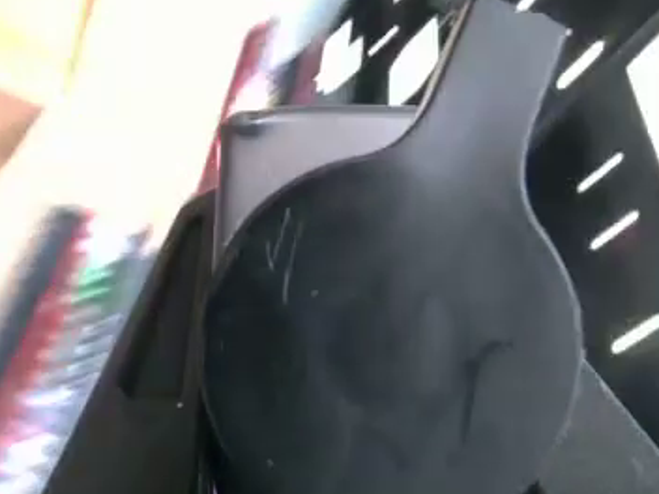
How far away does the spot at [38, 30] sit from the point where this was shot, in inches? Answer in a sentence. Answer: From where the picture was taken, the spot at [38, 30] is about 28.3 inches away.
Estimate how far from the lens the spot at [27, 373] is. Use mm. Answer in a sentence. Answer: Along the camera's viewing axis, the spot at [27, 373] is 664 millimetres out.
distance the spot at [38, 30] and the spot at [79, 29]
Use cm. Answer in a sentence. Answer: Going straight from the spot at [38, 30] to the spot at [79, 29] covers 5.8 centimetres.
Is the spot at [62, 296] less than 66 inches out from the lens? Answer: yes
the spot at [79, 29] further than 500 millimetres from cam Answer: yes
